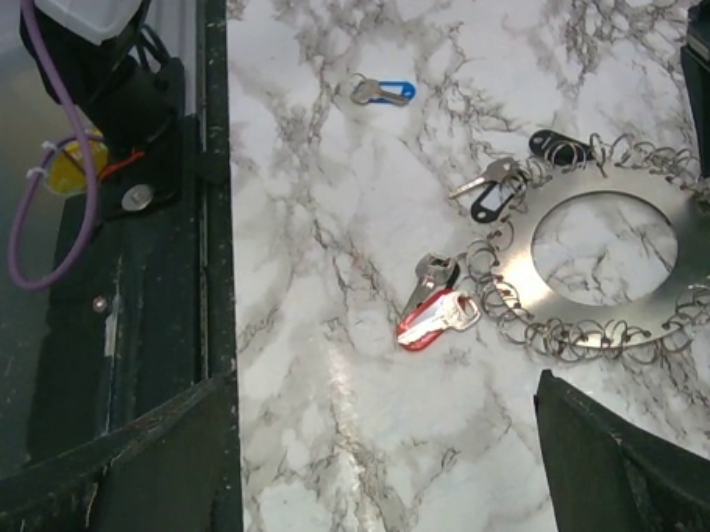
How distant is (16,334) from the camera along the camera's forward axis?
487mm

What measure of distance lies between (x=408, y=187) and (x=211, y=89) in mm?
260

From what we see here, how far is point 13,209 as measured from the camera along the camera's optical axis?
1.912 ft

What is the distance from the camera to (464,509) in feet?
1.008

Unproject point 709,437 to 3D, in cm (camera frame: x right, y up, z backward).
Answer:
(17.8, -8.6, -28.8)

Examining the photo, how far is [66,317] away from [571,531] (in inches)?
17.77

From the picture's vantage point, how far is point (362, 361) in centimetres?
37.9

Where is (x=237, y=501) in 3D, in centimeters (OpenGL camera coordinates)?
(-6.8, -13.8, -35.5)

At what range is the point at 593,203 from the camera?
39.1 cm

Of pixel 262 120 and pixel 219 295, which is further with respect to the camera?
pixel 262 120

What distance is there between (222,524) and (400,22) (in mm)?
447

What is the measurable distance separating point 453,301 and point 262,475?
15.5 cm

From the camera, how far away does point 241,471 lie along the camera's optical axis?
0.365 metres

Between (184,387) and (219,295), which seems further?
(219,295)

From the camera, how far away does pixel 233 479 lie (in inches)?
14.32

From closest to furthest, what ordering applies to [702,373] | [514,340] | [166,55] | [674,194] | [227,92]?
[702,373], [514,340], [674,194], [227,92], [166,55]

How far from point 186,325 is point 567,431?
0.364 metres

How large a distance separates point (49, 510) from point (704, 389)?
318 mm

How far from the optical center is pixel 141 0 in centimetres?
46.1

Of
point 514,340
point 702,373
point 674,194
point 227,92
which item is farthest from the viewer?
point 227,92

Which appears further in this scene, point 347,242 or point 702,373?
point 347,242

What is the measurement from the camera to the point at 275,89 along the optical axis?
57.0 centimetres

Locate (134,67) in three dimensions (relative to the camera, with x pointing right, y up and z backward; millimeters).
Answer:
(-181, 163, -534)
